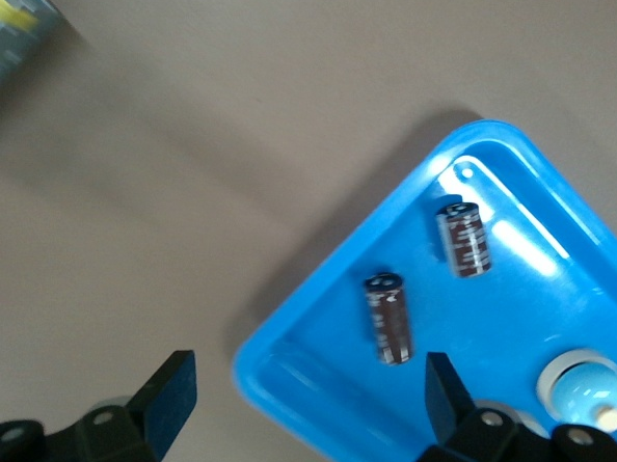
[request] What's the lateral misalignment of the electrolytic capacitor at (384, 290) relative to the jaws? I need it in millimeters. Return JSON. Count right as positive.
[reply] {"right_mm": 44}
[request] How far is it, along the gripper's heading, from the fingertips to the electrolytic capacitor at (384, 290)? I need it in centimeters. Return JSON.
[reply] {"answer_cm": 11.1}
